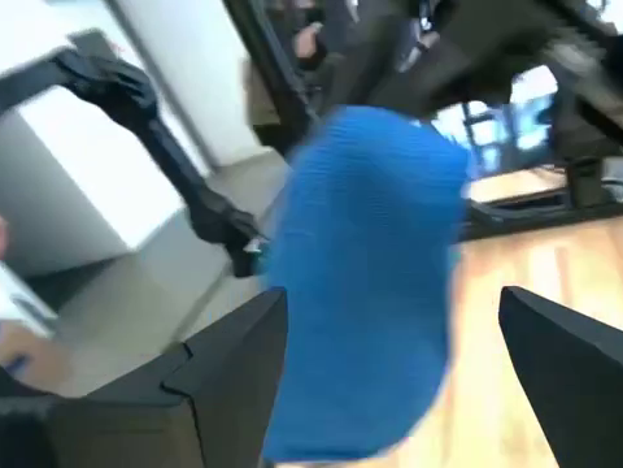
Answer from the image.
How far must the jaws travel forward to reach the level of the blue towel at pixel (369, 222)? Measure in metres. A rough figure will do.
0.03
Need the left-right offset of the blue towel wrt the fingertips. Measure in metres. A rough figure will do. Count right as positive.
-0.01
